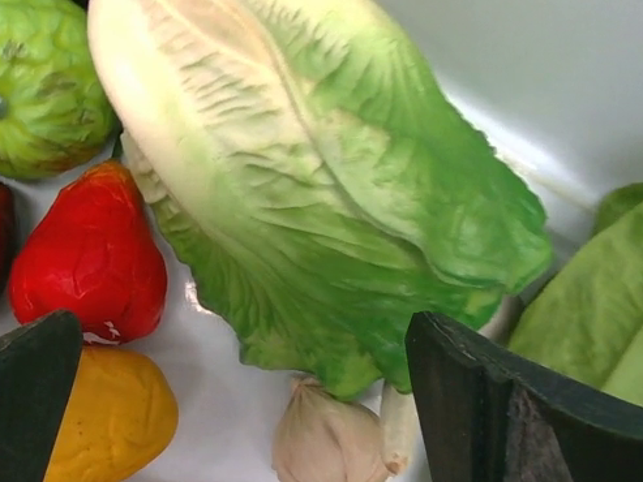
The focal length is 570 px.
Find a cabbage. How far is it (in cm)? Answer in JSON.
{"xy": [347, 216], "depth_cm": 17.0}
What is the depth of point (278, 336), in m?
0.214
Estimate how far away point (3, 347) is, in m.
0.110
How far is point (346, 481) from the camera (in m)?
0.207
